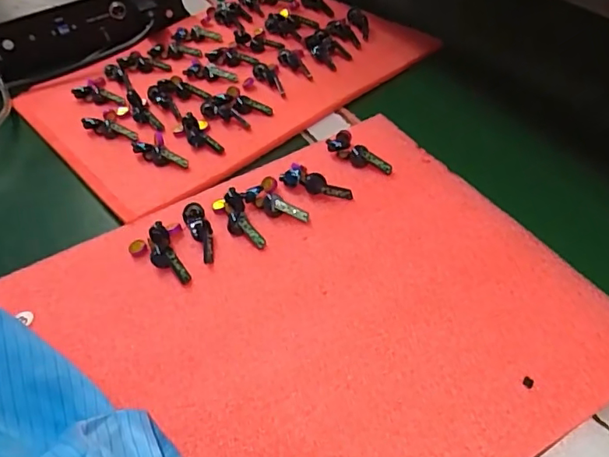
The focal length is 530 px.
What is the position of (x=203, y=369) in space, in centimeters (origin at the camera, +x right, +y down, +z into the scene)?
(-5.6, 7.8, 29.5)

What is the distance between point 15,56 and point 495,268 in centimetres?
52.5

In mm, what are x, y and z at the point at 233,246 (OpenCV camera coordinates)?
(-48, 12, 357)

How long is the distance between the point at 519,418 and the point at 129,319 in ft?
0.735

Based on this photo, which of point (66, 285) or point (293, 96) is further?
point (293, 96)

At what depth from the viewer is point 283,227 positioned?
0.365 meters

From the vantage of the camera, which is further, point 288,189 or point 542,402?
point 288,189

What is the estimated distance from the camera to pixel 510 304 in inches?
11.93

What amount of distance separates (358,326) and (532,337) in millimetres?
94

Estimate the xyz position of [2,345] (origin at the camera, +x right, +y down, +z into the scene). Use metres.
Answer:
(-0.154, 0.060, 0.271)

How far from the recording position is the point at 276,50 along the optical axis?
53.7 cm

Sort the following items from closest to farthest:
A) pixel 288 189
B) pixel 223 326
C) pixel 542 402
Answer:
pixel 542 402, pixel 223 326, pixel 288 189

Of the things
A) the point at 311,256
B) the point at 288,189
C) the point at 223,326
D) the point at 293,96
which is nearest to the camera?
the point at 223,326

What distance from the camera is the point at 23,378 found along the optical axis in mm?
269

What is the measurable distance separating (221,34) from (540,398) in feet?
1.551

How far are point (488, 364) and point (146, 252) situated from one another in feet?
0.739

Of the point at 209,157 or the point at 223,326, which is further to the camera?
the point at 209,157

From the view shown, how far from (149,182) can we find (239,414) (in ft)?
0.687

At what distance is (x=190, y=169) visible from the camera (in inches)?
16.53

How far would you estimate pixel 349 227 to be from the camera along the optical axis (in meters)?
0.358

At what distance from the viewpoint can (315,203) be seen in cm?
37.9

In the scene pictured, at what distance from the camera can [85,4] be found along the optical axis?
0.563 m

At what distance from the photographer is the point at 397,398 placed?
272 millimetres
